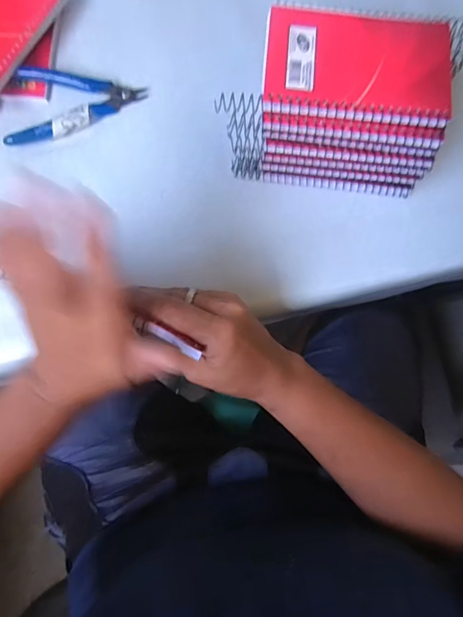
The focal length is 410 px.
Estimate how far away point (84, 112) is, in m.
0.359
